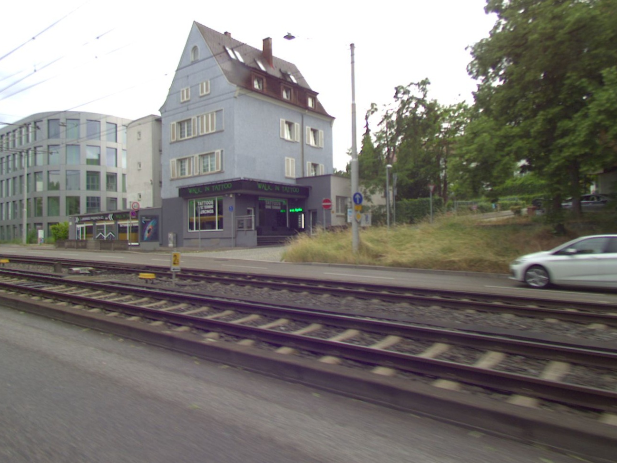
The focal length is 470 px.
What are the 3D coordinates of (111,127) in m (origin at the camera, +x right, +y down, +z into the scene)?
(-28.76, -14.73, 66.85)

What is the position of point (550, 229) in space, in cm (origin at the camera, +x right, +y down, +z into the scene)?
(1014, -11, 2098)

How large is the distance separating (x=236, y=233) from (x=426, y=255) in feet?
57.7

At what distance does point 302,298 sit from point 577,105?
16626 mm

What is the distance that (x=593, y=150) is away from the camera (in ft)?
54.4

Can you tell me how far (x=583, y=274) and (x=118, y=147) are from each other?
6539cm

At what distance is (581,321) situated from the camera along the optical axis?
26.5 ft

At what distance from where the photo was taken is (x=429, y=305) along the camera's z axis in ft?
32.0

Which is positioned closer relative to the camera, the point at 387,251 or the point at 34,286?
the point at 34,286

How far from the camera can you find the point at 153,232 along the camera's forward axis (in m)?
34.5

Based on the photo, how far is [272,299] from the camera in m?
10.6

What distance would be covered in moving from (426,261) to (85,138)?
58.7 metres

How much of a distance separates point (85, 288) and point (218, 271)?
294 inches

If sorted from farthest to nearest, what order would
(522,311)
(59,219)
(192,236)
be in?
(59,219) > (192,236) > (522,311)

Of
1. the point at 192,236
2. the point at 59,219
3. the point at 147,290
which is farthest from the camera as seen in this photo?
the point at 59,219

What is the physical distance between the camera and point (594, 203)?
2673 centimetres

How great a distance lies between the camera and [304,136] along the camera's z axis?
4130 cm

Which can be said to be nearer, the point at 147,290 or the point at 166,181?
the point at 147,290

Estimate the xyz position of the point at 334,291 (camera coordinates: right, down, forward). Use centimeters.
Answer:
(59, 135, 1111)

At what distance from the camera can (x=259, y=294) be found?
1104cm

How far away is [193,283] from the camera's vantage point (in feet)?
44.1

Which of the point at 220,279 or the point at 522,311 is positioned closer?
the point at 522,311

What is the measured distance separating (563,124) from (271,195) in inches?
852
